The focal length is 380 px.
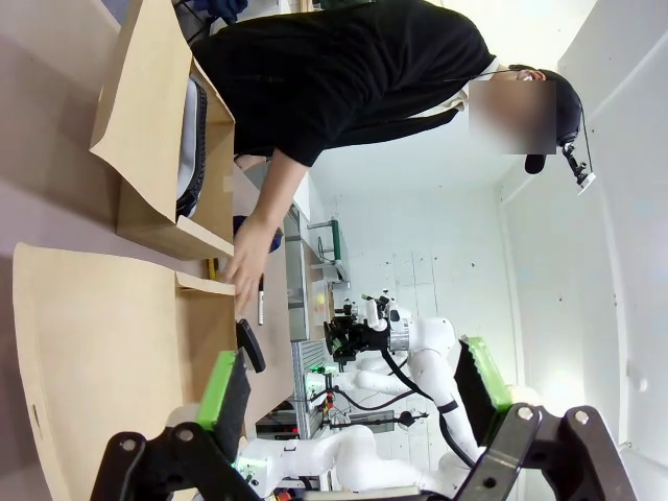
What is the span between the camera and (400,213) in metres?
3.334

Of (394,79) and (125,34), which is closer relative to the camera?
(125,34)

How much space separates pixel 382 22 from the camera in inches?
22.89

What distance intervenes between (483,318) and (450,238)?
0.757 m

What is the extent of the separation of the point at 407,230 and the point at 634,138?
2088 millimetres

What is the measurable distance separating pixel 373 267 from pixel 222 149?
2.692 meters

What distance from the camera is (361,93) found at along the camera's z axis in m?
0.613

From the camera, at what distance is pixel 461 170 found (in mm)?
3095

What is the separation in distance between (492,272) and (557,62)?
183.0cm

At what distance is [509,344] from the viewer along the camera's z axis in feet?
9.623

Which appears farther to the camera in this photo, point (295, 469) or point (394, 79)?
point (295, 469)

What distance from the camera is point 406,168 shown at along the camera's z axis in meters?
3.149

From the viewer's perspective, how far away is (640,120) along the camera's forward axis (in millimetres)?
1340

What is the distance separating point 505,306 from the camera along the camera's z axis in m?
3.017

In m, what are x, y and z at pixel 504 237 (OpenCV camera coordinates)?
(1.539, -0.167, 3.176)

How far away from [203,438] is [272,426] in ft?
8.725

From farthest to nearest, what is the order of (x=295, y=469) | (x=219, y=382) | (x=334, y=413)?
1. (x=334, y=413)
2. (x=295, y=469)
3. (x=219, y=382)

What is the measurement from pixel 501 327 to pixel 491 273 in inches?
18.54

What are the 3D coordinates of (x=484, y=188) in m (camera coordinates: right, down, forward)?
(1.414, -0.633, 3.320)

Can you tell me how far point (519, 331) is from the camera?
2.925 meters

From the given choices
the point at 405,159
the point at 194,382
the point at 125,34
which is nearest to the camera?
the point at 125,34

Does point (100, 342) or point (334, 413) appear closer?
point (100, 342)

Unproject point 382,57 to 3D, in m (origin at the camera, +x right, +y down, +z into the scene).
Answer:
(0.085, -0.347, 0.598)
